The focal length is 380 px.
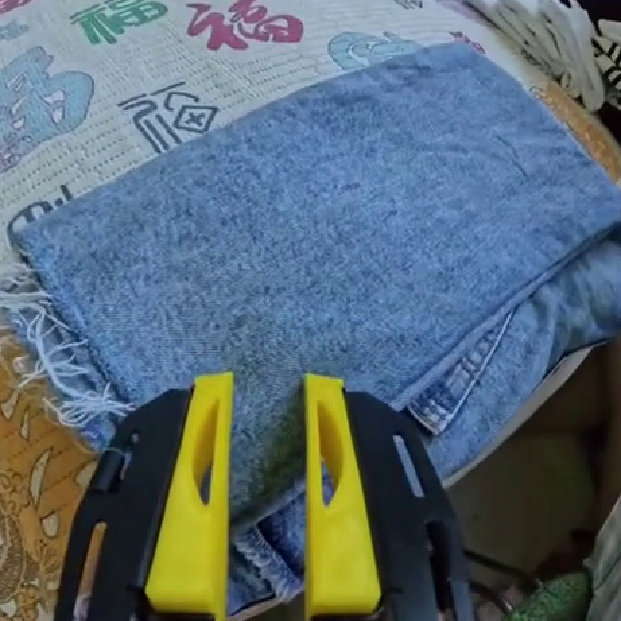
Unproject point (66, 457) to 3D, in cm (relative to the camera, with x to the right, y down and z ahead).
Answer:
(-16.2, 9.3, 20.3)

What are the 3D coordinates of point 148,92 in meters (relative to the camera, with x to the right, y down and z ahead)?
(-0.149, -0.217, 0.316)

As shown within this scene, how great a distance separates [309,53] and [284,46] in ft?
0.091

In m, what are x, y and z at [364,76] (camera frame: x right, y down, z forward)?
(0.053, -0.215, 0.314)

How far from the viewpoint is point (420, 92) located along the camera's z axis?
324 mm

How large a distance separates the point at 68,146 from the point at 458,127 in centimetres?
34.7

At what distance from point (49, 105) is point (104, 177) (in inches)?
4.96

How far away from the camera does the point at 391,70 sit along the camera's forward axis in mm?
327

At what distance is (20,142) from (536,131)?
1.668 ft

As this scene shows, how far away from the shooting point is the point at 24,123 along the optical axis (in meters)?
0.278

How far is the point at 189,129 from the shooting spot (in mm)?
309

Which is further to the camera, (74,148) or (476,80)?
(476,80)

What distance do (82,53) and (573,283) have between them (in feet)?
1.793

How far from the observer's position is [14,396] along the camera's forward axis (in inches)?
8.20

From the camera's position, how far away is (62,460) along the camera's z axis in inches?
7.96

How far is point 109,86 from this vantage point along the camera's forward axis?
0.310m

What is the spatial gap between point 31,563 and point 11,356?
15.0cm

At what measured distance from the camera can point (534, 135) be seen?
341 millimetres

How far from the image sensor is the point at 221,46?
0.356m
